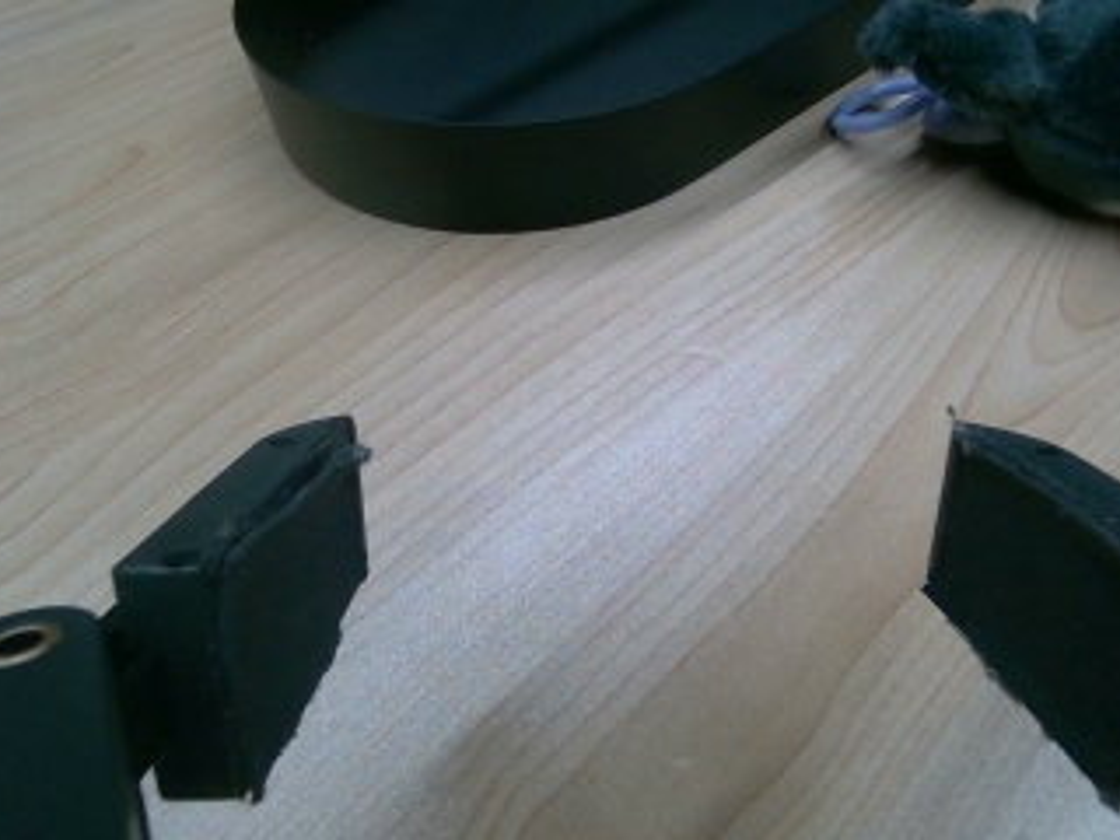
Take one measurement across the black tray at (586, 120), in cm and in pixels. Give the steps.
Actual span ≈ 14.2 cm
Opposite edges: (271, 115), (792, 115)
Span in the image = 792 - 271 = 521 px
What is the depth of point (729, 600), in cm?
13.4
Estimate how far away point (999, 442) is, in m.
0.084
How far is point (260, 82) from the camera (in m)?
0.194
